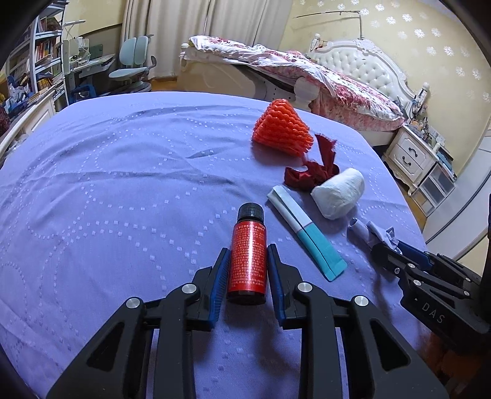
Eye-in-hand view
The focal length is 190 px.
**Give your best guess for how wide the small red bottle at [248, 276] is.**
Somewhere near 0.02 meters.

